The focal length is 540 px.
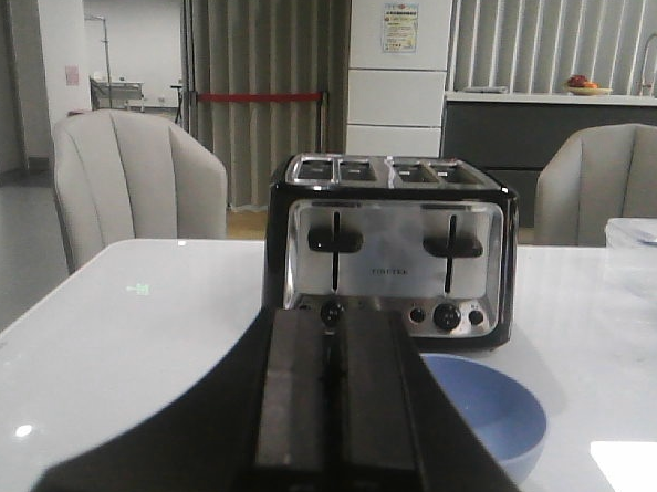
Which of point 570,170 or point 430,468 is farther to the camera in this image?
point 570,170

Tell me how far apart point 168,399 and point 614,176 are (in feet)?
5.207

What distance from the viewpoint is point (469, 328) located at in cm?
55.4

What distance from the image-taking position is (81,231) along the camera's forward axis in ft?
4.556

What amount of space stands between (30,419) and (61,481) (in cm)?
46.7

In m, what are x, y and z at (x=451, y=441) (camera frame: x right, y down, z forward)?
(0.017, 0.027, 0.077)

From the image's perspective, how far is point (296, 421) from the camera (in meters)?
0.081

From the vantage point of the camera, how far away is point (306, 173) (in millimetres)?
619

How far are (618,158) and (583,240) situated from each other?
0.268 meters

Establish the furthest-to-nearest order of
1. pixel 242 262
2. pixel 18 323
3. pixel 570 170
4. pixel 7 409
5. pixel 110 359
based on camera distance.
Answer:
pixel 570 170
pixel 242 262
pixel 18 323
pixel 110 359
pixel 7 409

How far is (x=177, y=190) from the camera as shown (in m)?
1.591

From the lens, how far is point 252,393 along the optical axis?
8.4 cm

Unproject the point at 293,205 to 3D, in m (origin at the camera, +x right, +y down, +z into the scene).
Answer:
(-0.034, -0.040, 0.527)

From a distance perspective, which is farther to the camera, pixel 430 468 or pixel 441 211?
pixel 441 211

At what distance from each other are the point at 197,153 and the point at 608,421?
1.351m

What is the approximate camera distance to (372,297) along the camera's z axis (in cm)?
55.5

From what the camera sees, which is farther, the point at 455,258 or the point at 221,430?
the point at 455,258

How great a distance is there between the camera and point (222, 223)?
162.3 cm

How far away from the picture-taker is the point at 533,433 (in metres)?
0.380

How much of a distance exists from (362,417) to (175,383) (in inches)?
18.43

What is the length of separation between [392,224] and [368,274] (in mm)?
57

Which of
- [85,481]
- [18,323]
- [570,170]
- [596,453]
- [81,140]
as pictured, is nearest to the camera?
[85,481]

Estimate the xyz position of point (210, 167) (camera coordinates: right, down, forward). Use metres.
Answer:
(-0.343, -0.229, 1.576)
